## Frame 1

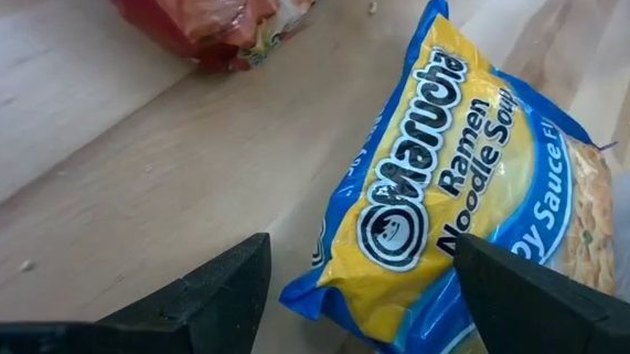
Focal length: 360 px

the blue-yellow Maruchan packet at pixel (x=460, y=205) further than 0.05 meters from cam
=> Yes
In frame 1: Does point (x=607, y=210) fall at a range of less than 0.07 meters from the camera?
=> No
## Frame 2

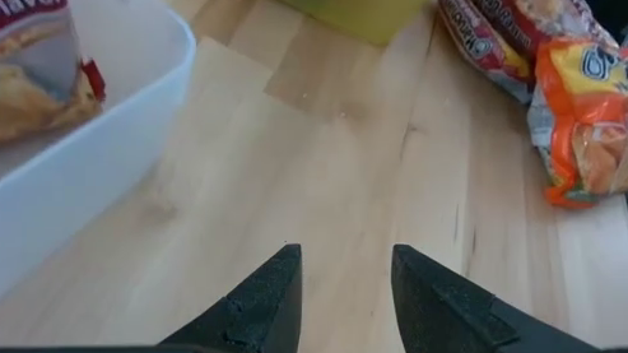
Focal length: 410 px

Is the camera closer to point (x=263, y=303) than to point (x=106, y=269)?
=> Yes
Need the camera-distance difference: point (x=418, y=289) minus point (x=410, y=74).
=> -0.206 meters
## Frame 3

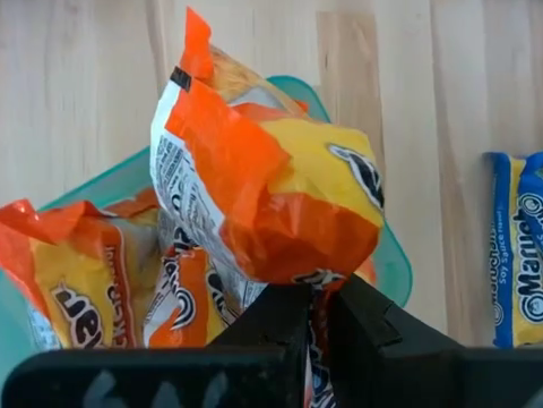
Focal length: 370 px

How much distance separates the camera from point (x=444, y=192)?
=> 0.263 meters
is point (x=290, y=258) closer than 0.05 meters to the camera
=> No
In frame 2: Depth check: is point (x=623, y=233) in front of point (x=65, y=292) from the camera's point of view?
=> No
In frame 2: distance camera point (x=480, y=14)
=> 0.310 meters
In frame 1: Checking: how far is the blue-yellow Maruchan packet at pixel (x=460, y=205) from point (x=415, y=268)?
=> 0.023 meters
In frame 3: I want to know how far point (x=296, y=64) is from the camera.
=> 0.234 meters
